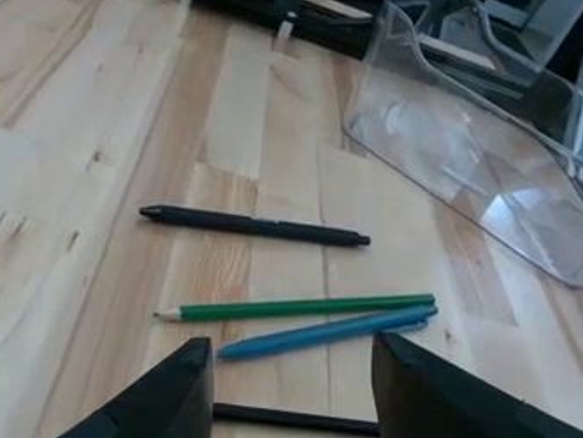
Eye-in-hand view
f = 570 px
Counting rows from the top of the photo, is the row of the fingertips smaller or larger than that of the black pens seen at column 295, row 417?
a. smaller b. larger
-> a. smaller
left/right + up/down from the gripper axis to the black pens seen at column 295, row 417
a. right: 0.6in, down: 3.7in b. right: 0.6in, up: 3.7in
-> a. right: 0.6in, down: 3.7in
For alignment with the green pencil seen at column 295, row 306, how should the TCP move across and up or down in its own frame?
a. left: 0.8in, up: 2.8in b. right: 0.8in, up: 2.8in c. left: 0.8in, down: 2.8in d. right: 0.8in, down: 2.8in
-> d. right: 0.8in, down: 2.8in
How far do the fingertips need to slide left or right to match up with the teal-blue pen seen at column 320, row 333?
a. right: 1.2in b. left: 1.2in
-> a. right: 1.2in
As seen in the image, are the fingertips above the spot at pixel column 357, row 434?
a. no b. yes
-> b. yes
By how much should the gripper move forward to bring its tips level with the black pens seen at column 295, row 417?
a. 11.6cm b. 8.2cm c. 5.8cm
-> a. 11.6cm
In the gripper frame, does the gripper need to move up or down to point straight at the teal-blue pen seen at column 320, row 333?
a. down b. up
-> a. down
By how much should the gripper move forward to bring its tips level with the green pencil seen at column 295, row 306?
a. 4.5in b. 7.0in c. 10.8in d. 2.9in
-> b. 7.0in
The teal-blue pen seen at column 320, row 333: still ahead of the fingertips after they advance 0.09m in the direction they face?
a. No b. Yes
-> b. Yes
